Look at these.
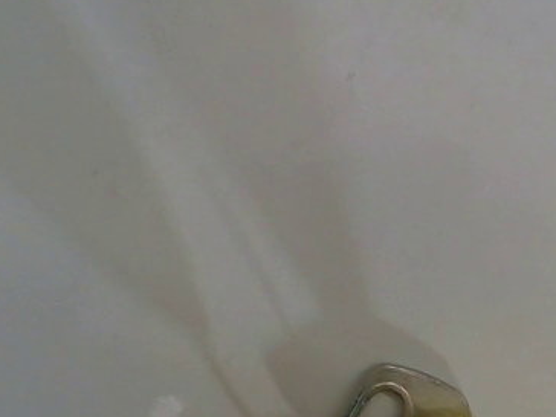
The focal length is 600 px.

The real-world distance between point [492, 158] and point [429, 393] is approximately 3.9 centimeters.
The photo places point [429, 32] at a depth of 9.4 centimeters.
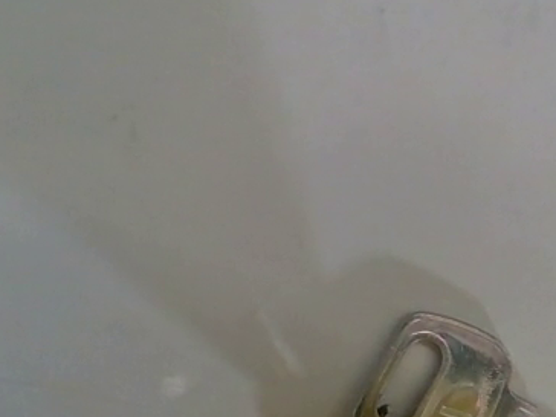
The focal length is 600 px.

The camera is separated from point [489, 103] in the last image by 8.9 centimeters.
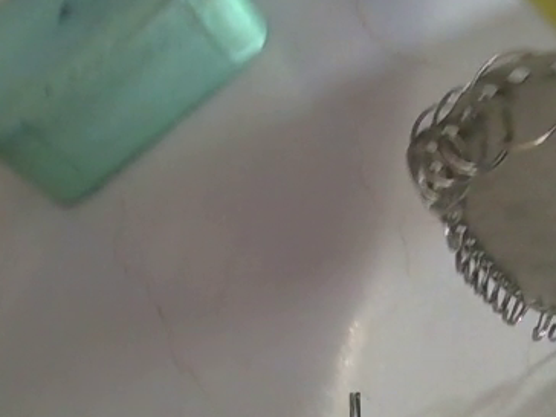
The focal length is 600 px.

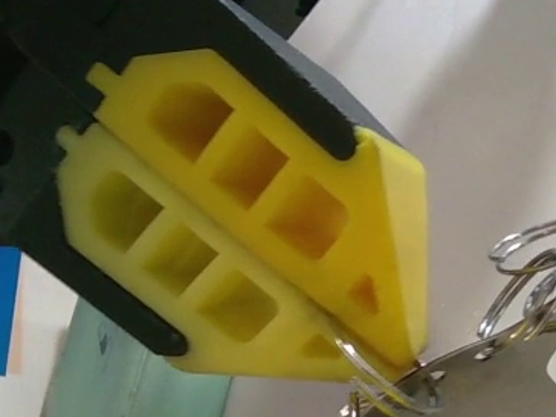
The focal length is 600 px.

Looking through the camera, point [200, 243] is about 9.7 centimeters away.
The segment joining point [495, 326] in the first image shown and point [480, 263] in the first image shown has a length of 1.0 centimeters.
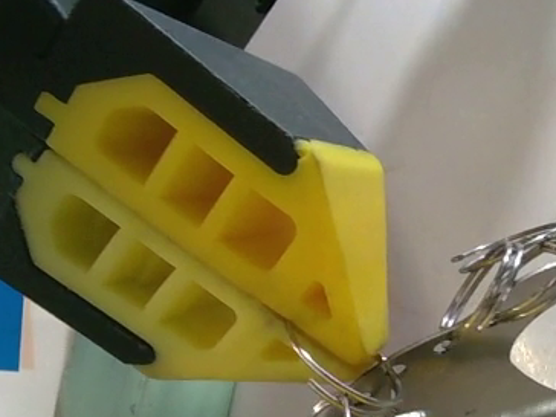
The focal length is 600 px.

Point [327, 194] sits 9.1 centimeters from the camera.
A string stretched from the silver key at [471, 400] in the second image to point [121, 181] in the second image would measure 6.5 centimeters.
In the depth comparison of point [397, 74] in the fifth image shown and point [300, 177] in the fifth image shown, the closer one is point [300, 177] in the fifth image shown.
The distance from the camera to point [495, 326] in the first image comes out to 9.2 centimeters.
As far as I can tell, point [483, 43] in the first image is 9.3 centimeters from the camera.
